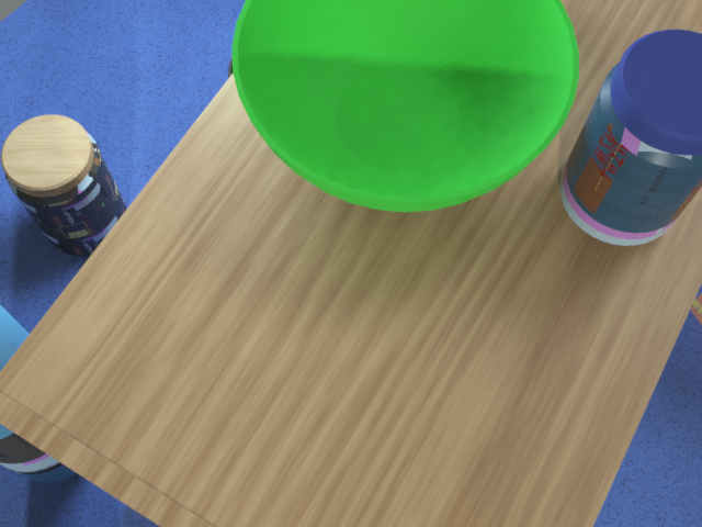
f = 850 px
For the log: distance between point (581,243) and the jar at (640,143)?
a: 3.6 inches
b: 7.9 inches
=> a
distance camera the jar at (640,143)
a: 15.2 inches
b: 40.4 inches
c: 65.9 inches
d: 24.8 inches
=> a
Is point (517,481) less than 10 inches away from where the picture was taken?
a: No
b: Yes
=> a
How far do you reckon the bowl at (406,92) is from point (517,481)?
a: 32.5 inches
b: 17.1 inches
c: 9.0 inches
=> c
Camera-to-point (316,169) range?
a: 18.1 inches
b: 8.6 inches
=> a
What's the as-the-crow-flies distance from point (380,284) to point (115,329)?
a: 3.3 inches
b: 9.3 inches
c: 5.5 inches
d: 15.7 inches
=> c
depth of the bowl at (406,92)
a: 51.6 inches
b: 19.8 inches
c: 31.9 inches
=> b
